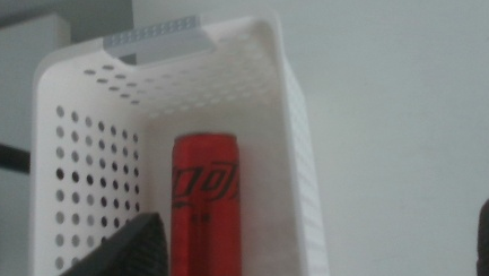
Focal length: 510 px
the slim red can near (x=204, y=220) depth along approach from the gripper tips = 23.8 cm
side shift to align with the slim red can near (x=204, y=220) = Left: 8.6 cm
